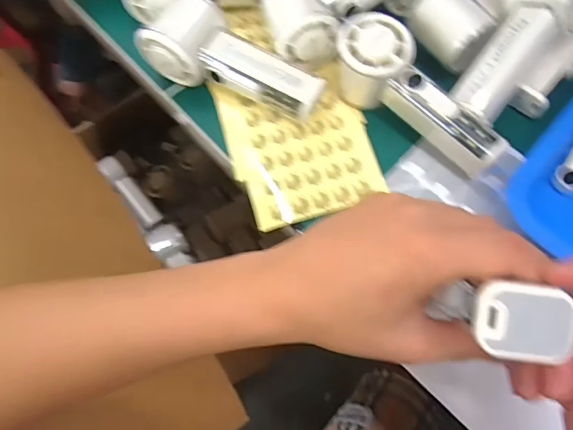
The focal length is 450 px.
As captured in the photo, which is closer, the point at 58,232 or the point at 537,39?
the point at 537,39

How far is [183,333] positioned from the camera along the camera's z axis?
8.59 inches

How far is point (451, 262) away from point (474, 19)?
0.835 feet

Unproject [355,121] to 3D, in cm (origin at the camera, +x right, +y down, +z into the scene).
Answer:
(5.9, -7.9, 37.8)

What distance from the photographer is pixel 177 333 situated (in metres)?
0.22

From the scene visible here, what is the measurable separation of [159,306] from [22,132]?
28.3 cm

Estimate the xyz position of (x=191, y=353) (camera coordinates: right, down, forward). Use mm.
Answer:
(-44, 64, 219)

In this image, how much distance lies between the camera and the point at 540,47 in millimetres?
341

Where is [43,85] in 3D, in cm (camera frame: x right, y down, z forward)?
(-64.2, -34.6, 123.9)

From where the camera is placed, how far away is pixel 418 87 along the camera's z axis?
0.34 meters

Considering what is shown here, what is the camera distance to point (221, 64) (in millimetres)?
369

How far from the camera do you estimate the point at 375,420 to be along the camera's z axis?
0.49 meters

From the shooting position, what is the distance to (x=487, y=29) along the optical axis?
0.35 m

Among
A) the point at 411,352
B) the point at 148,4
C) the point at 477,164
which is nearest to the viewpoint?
the point at 411,352

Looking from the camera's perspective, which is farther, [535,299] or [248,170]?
[248,170]

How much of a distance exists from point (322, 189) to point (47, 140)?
10.27 inches

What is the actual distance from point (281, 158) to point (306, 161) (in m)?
0.02

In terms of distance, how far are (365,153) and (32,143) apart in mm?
290

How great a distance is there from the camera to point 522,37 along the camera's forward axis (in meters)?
0.33

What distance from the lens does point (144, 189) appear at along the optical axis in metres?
0.82

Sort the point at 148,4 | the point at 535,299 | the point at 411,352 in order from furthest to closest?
the point at 148,4 > the point at 411,352 > the point at 535,299

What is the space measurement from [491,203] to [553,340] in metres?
0.18

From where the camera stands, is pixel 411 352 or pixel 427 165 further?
pixel 427 165
